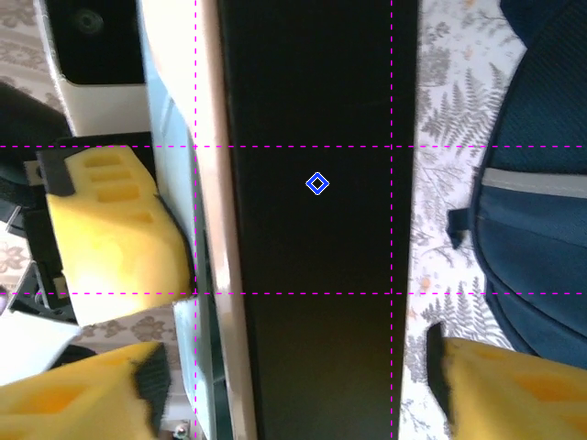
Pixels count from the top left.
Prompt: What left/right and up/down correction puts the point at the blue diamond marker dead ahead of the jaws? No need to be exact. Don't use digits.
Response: Right two millimetres; up fifty-five millimetres

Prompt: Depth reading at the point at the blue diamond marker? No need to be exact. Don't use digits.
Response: Fifty-one millimetres

